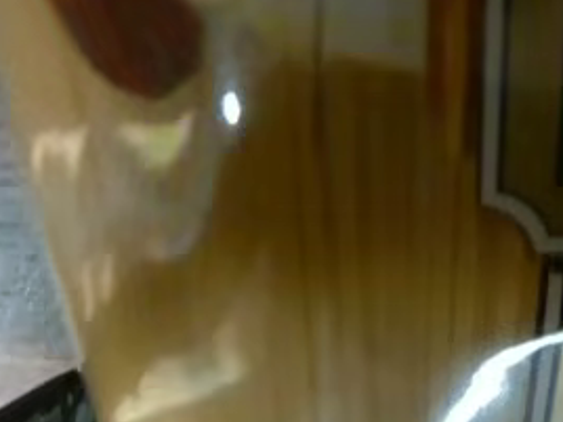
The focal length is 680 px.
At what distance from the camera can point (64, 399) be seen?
95mm

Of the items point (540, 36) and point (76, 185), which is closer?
point (540, 36)

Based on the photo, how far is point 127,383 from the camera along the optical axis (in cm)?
7.6

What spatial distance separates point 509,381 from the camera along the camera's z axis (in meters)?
0.059

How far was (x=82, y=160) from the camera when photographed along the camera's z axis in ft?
0.211

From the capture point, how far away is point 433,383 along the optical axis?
61 millimetres

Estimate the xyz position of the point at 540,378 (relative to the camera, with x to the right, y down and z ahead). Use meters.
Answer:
(0.023, 0.015, 0.058)

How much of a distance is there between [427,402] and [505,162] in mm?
25

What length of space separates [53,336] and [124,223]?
0.186 ft

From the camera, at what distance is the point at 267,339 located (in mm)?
64

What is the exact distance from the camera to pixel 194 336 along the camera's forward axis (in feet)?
0.221

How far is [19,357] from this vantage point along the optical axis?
0.118 meters

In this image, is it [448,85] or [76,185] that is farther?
[76,185]

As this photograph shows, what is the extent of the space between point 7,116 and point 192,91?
0.051 m

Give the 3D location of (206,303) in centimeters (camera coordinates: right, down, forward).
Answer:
(-0.6, 0.8, 6.5)

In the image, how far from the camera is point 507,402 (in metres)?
0.060

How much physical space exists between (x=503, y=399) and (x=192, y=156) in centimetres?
3.5

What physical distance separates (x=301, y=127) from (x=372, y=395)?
1.06 inches

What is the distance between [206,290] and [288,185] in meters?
0.015

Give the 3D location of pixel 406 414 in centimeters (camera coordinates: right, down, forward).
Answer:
(1.2, 1.9, 6.3)
